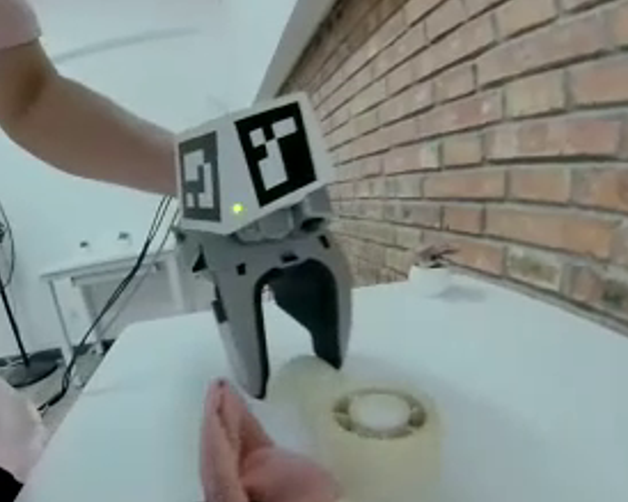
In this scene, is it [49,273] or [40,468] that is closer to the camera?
[40,468]

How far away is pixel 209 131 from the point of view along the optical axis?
0.18 metres

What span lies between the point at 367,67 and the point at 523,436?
35.64 inches

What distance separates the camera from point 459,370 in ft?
1.00

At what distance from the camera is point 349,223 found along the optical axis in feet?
3.84

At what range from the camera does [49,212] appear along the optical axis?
1.92 metres

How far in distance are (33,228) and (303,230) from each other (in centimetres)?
248.3

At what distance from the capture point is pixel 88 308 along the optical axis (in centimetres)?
197.3

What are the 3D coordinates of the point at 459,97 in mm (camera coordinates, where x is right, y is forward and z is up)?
(256, 606, 269)

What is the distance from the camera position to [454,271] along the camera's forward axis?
26.59 inches

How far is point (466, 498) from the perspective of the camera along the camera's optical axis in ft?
0.52

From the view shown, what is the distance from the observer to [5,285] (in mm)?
1759

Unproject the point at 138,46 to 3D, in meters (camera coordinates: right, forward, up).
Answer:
(-1.072, 2.047, 1.422)

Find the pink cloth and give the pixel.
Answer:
(246, 482)

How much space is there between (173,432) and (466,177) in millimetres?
607

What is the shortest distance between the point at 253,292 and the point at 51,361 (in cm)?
248.0

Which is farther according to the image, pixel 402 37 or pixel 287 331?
pixel 402 37

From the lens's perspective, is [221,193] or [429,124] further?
[429,124]
